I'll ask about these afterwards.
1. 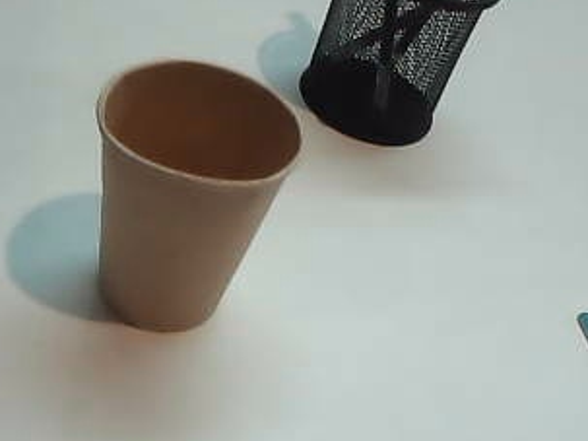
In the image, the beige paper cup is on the left.
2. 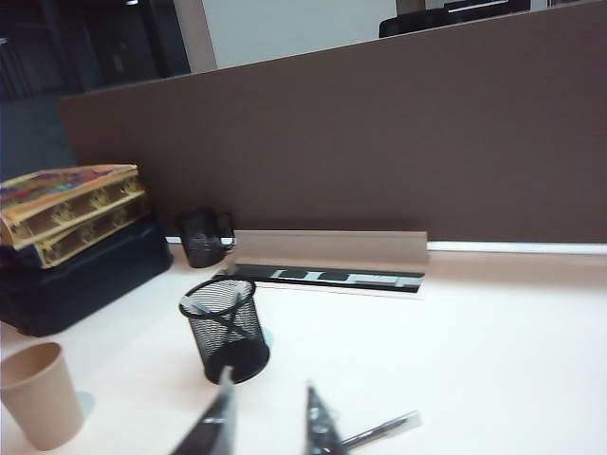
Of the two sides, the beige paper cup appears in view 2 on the left.
